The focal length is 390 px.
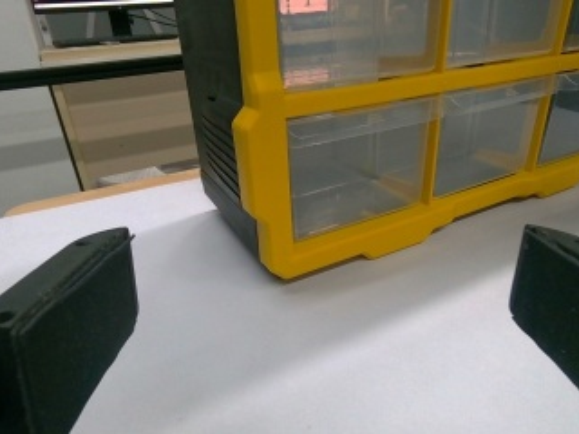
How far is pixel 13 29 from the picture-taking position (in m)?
1.052

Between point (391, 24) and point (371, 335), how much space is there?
0.179 m

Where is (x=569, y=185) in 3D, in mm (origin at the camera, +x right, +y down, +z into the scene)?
(256, -29, 363)

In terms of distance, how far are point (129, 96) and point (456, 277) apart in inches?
49.41

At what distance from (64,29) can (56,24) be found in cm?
3.3

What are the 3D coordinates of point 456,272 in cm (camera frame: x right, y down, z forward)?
(11.1, 3.7, 26.2)

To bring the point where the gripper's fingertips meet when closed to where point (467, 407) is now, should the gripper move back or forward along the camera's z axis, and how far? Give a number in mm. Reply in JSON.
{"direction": "forward", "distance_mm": 59}

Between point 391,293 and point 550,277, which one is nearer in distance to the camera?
point 550,277

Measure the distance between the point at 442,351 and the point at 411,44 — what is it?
7.07 inches

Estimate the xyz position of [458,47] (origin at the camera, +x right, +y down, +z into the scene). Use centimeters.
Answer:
(11.3, -11.3, 26.4)

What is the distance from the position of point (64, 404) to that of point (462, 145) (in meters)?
0.307

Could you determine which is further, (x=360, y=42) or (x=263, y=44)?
(x=360, y=42)

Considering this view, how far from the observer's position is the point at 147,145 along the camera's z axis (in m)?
1.337

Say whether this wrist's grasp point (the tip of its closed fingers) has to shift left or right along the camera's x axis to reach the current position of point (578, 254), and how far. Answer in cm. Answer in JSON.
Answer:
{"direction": "right", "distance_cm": 4.9}

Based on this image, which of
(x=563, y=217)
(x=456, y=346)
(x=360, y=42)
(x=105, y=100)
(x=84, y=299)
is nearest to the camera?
(x=84, y=299)

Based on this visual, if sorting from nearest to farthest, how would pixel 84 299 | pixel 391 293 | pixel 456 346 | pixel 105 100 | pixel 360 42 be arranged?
1. pixel 84 299
2. pixel 456 346
3. pixel 360 42
4. pixel 391 293
5. pixel 105 100

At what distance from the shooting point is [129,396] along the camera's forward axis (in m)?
0.186

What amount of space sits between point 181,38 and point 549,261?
11.43 inches

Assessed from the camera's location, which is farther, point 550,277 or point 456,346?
point 456,346

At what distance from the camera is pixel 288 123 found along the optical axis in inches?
8.46

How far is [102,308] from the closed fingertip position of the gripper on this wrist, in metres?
0.059

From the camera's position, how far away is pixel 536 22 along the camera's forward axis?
0.288m

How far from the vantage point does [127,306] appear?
88 millimetres

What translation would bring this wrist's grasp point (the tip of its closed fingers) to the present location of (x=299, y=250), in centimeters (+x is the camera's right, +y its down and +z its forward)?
(-0.1, 1.4, 13.8)

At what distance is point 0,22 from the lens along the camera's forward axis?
103.3 centimetres

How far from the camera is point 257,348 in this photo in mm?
211

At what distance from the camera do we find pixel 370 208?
0.282 m
